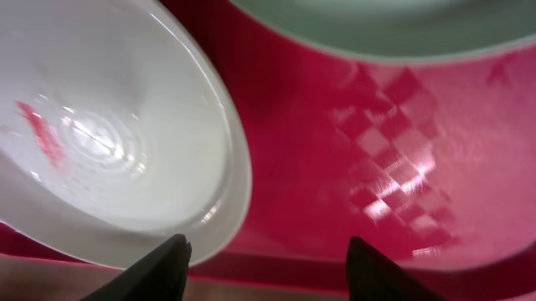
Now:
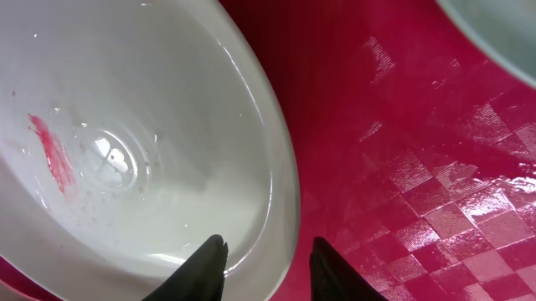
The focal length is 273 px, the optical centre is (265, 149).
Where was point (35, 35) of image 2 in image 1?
out of view
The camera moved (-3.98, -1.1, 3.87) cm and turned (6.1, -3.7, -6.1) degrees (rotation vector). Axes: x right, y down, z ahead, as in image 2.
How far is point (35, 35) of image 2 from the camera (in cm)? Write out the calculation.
In image 1: out of view, so can't triangulate
Depth ≈ 11.3 cm
